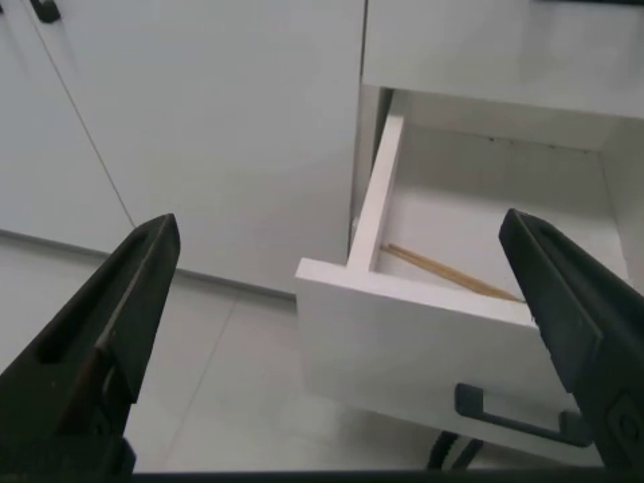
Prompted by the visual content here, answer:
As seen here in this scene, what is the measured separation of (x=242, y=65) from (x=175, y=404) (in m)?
0.564

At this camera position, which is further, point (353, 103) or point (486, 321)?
point (353, 103)

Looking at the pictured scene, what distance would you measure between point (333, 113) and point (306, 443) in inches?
20.06

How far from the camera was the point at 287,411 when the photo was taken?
2.399 feet

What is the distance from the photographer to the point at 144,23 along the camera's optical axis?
0.463 meters

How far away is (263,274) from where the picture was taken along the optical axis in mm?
749

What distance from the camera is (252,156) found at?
1.852 ft

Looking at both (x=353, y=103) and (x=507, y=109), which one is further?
(x=507, y=109)

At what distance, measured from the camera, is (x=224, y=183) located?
612 mm

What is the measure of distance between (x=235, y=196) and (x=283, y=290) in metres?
0.215

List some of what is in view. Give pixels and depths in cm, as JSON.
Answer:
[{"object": "chopsticks", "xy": [452, 274], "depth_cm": 51.7}]

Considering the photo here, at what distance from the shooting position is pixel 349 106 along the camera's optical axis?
0.484 m

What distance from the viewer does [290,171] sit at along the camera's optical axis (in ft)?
1.871

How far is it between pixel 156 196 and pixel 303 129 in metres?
0.281

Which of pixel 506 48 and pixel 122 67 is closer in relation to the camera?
pixel 506 48

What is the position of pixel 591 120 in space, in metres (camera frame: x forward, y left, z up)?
(0.643, -0.382, 0.173)

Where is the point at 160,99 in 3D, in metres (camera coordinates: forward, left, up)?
(0.531, 0.199, 0.172)

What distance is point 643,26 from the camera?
0.369 m
